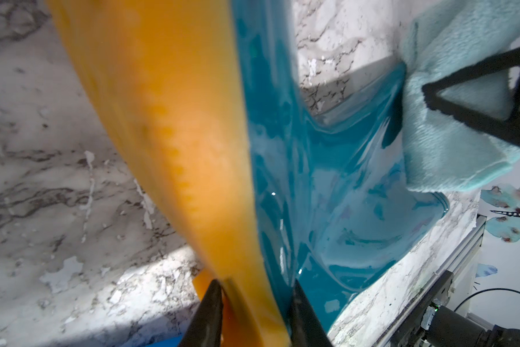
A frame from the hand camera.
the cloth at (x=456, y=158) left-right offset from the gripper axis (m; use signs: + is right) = +0.15
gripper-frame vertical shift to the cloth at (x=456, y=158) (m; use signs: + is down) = -0.04
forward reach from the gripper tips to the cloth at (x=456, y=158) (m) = 0.07
